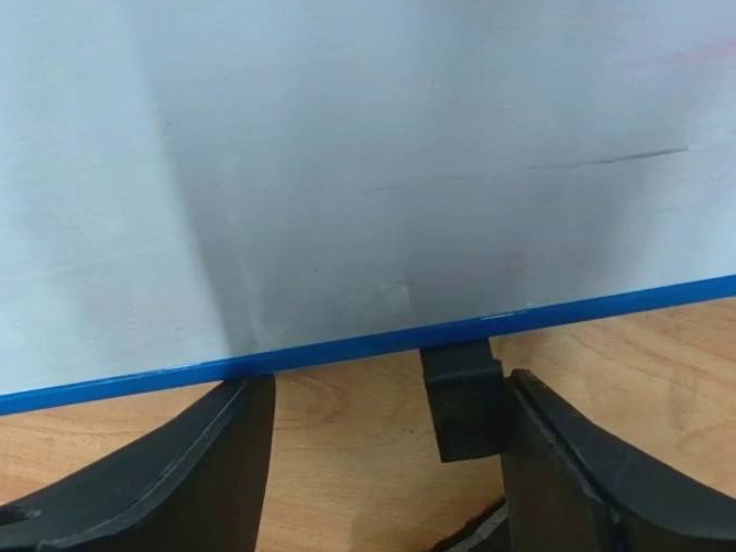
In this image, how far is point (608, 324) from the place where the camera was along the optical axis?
0.15 metres

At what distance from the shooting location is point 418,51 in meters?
0.10

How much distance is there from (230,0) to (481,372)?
2.91 inches

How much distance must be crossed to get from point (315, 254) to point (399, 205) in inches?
0.66

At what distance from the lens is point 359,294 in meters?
0.13

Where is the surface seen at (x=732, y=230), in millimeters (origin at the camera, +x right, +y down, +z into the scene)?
(64, -8, 123)

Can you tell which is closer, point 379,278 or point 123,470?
point 123,470

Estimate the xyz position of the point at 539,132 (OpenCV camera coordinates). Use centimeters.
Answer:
(2.6, -2.2, 10.8)

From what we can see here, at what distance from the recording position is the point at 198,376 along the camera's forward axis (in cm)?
13.6

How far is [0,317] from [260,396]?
1.84 inches

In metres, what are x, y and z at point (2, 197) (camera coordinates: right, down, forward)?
(-0.055, -0.012, 0.109)

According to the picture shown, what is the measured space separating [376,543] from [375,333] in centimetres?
6.3

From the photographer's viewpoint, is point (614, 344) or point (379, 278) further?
point (614, 344)

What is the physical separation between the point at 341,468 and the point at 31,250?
83 millimetres

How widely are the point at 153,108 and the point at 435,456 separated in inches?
3.89

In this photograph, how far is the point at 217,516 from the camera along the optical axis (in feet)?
0.33

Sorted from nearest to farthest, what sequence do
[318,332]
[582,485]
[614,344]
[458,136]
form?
[582,485] < [458,136] < [318,332] < [614,344]

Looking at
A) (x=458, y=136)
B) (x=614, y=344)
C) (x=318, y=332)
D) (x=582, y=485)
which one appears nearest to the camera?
(x=582, y=485)

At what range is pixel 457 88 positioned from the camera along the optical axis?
103 mm

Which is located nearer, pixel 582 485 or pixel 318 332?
pixel 582 485

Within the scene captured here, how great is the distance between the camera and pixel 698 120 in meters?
0.11

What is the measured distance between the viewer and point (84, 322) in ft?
0.41

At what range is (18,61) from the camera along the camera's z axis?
0.10 meters
